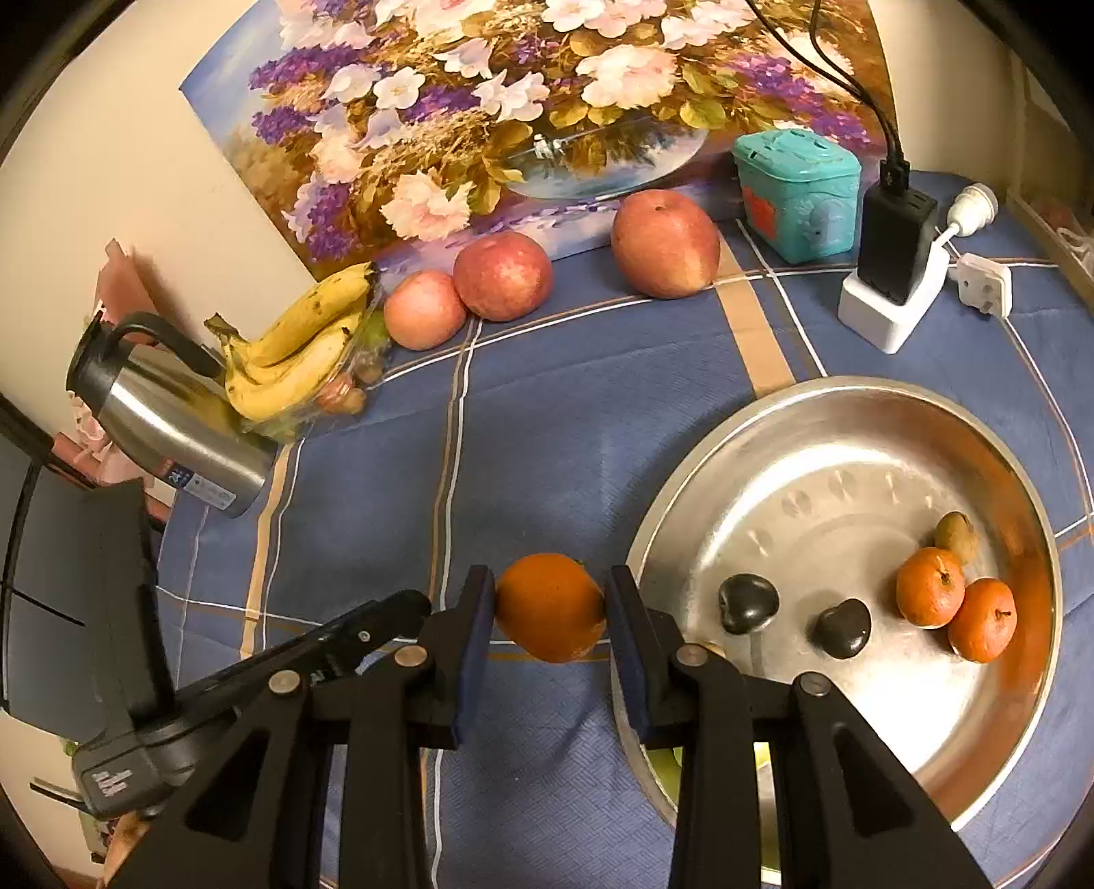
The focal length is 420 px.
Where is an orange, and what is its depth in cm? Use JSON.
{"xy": [548, 606], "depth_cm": 11.5}
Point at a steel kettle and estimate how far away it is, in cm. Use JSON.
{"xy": [210, 455], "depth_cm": 32.7}
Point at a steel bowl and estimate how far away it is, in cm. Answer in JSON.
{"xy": [822, 483], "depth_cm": 17.6}
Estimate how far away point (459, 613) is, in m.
0.096
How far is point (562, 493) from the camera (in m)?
0.233
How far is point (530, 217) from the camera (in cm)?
30.8
